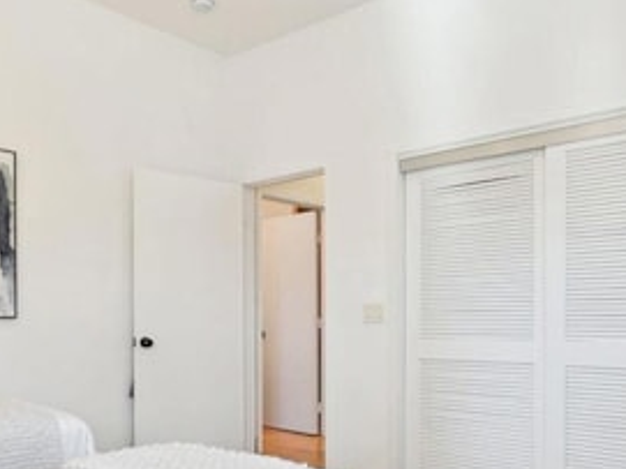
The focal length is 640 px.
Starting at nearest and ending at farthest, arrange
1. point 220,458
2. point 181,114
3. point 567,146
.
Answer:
point 220,458 < point 567,146 < point 181,114

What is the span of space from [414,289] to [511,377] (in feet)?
2.55

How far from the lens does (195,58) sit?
4677mm

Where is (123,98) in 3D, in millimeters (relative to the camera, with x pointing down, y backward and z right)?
(-807, -4229, -1149)

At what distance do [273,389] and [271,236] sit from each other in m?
1.48

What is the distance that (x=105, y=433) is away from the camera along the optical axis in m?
3.82

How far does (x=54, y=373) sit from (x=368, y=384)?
1787 mm

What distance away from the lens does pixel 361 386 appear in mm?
3764

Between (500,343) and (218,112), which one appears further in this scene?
(218,112)

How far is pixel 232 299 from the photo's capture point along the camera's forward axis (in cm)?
448

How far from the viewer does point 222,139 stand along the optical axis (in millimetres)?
4753

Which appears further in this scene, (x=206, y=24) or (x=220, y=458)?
(x=206, y=24)

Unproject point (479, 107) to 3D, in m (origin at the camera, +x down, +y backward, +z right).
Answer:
(-0.64, -3.40, 0.88)

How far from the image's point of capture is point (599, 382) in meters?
2.87

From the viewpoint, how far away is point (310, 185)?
5.72 m

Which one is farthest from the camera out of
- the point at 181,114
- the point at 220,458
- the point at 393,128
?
the point at 181,114

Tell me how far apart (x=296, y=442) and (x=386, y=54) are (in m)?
3.22

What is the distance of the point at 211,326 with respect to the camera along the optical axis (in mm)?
4321

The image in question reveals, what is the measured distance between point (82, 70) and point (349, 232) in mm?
1828

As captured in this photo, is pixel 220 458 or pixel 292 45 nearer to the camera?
pixel 220 458

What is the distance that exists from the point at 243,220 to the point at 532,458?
2.56 meters

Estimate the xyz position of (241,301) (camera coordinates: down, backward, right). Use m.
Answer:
(0.49, -4.54, -0.49)

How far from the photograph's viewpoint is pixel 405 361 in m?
3.67
